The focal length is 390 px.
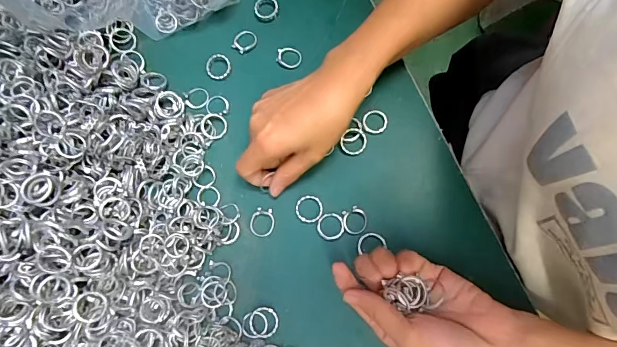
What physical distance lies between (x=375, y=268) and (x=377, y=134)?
134 millimetres

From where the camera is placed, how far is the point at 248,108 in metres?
0.37

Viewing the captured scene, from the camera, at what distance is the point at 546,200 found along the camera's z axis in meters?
0.24

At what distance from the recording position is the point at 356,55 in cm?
29.7

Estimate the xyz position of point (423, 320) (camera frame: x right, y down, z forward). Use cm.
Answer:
(7.8, 9.9, 26.6)

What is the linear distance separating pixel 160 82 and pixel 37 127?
0.360ft

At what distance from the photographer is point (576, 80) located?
0.656ft

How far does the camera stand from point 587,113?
7.67 inches

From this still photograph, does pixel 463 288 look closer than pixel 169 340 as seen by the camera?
Yes

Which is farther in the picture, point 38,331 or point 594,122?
point 38,331

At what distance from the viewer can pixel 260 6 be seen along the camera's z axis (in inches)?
15.38

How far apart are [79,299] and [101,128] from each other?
0.447ft

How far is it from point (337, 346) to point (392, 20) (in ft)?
0.86

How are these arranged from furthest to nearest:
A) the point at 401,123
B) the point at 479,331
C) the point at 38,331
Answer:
the point at 401,123 → the point at 38,331 → the point at 479,331

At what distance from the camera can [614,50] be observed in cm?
18.4

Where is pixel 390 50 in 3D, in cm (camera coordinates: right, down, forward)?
(6.3, -9.4, 30.1)

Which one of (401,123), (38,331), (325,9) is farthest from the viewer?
(325,9)

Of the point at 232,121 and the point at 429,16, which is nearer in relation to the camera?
the point at 429,16

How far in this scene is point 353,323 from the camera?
0.33m

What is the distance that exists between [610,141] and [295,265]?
23.5 centimetres

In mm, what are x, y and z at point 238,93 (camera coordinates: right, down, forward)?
(-66, -76, 373)

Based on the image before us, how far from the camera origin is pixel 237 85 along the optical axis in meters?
0.37

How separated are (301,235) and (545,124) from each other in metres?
0.20
